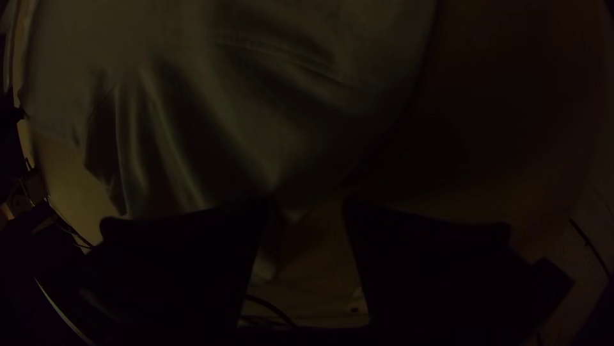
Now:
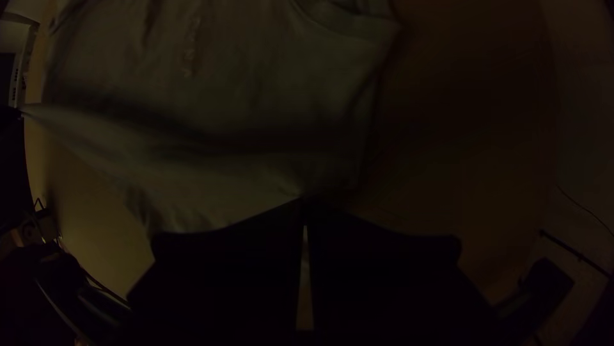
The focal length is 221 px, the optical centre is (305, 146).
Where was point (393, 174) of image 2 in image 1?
[475, 52]
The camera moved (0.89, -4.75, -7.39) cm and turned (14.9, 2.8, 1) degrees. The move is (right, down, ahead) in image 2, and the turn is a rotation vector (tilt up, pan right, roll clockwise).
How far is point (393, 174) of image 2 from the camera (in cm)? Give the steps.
Match in image 1: (475, 52)
Lens distortion: too large to triangulate
Estimated depth ≈ 16.3 cm
